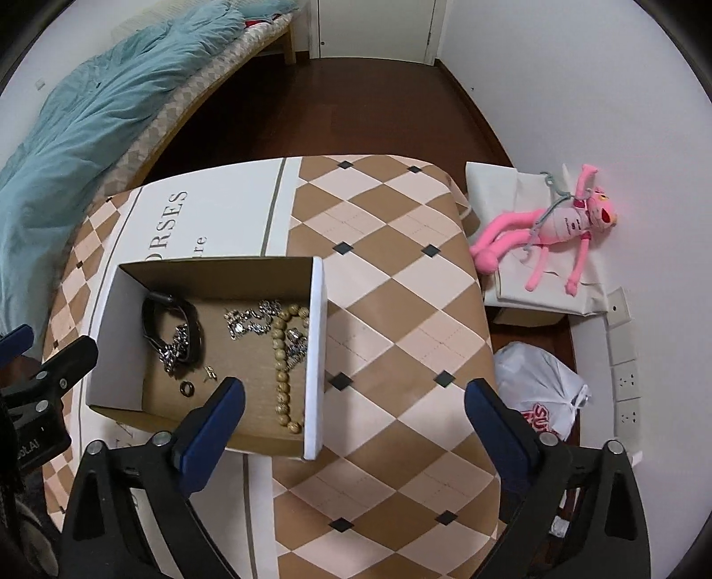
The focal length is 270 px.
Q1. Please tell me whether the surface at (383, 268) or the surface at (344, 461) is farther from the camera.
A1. surface at (383, 268)

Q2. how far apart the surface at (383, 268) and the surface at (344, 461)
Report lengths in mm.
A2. 165

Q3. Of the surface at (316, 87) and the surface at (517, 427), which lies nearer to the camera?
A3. surface at (517, 427)

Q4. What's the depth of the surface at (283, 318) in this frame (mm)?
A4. 214

